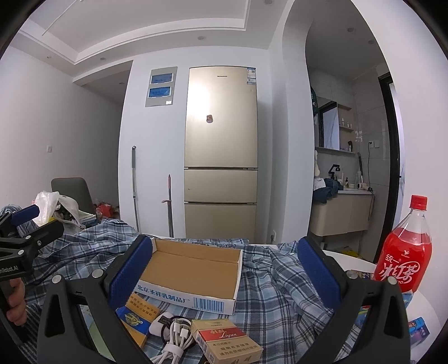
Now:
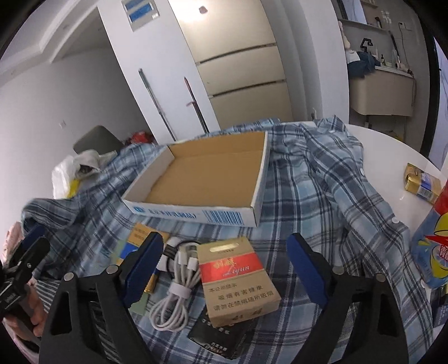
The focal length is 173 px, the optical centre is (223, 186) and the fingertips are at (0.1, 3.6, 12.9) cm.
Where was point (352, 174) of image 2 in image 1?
[304, 281]
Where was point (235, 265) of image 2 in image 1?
[226, 332]
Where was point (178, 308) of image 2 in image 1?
[174, 362]
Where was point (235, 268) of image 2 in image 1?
[226, 334]
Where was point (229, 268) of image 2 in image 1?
[222, 333]
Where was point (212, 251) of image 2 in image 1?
[207, 324]
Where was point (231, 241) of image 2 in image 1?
[216, 320]
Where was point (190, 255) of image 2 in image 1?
[182, 327]
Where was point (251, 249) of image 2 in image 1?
[234, 325]
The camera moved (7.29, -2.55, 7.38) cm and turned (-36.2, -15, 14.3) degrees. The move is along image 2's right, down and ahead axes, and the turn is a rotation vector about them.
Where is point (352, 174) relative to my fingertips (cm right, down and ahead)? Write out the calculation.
Same point in image 1: (304, 281)
Lens distortion: too large to triangulate
Estimated depth ≈ 16.9 cm
Right of the camera ≈ 16.0 cm
Down from the camera ≈ -1.6 cm
Offset = (right, down, depth) - fingertips = (16.0, -1.6, 16.9) - (0.1, 3.6, 12.9) = (15.9, -5.2, 4.0) cm
Between the fingers? no
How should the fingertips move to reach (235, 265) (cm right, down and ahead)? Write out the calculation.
Same point in image 1: (226, 332)
Lens distortion: too large to triangulate
Estimated depth ≈ 14.4 cm
Right of the camera ≈ 1.1 cm
Down from the camera ≈ 7.1 cm
Offset = (right, down, depth) - fingertips = (1.1, 7.1, 14.4) - (0.1, 3.6, 12.9) = (1.0, 3.5, 1.5) cm
Between the fingers? no
